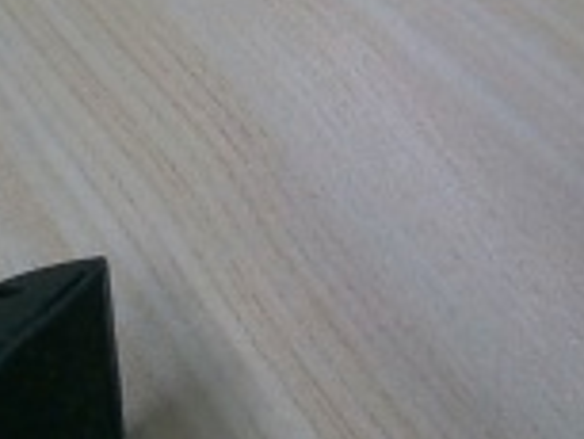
What distance separates the spot at (242, 146) from the camera in inches? 4.7 inches
I need to know: is the spot at (116, 9) nearer the camera than the spot at (566, 360) is? no
Say how far the spot at (242, 146) is from the spot at (196, 166). (in inches) 0.3 inches
camera to the spot at (219, 234) distance pls
(in inches) 4.4 inches
Along the viewing direction, how far away is the spot at (303, 1) in inches? 5.1 inches
Give me the direct distance from the spot at (303, 1) to the spot at (269, 372). (in inches) 2.3 inches
Quick one: depth of the spot at (269, 372) in inches? 4.0 inches
At what distance from the camera does the spot at (196, 166) appear in inches? 4.7 inches
